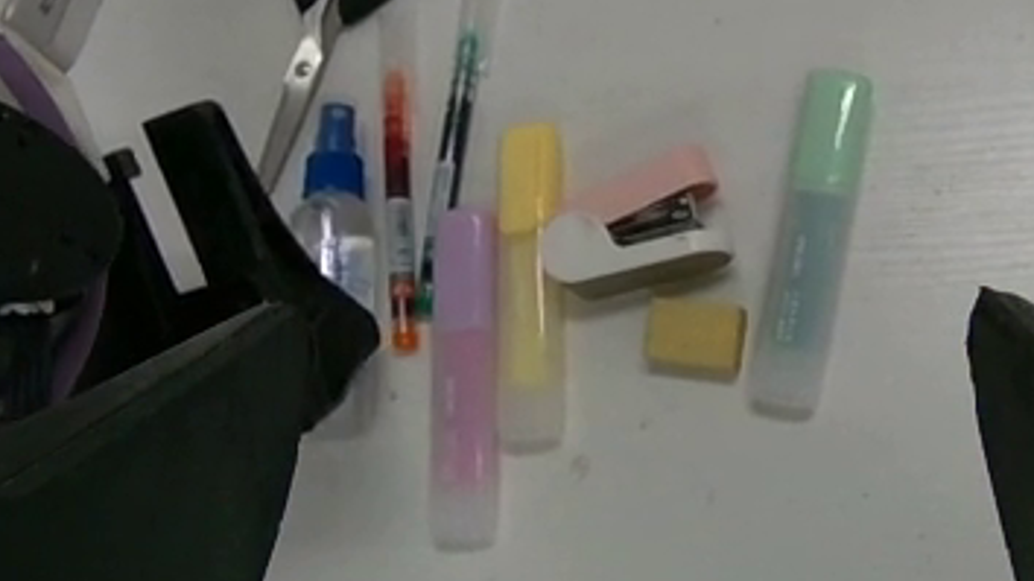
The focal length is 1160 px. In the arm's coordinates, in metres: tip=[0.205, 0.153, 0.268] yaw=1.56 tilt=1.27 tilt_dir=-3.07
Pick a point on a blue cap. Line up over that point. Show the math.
Blue cap: pixel (337, 170)
Spot straight below the gripper: (869, 514)
Offset right in the picture ≈ -0.187 m
Offset up in the picture ≈ 0.130 m
Picture right, in the arm's axes = (cos(yaw), sin(yaw)) = (cos(1.56), sin(1.56)) = (0.011, 1.000)
Picture up, in the arm's axes = (-sin(yaw), cos(yaw)) = (-1.000, 0.011)
Move = offset right × picture right + offset up × picture up = -0.187 × (0.011, 1.000) + 0.130 × (-1.000, 0.011) = (-0.132, -0.186) m
Goal = tip + move = (0.205, 0.153) + (-0.132, -0.186) = (0.073, -0.033) m
Length of the move = √((-0.132)² + (-0.186)²) = 0.228 m
Lined up already (within 0.02 m)? 0.228 ≥ 0.02, so no
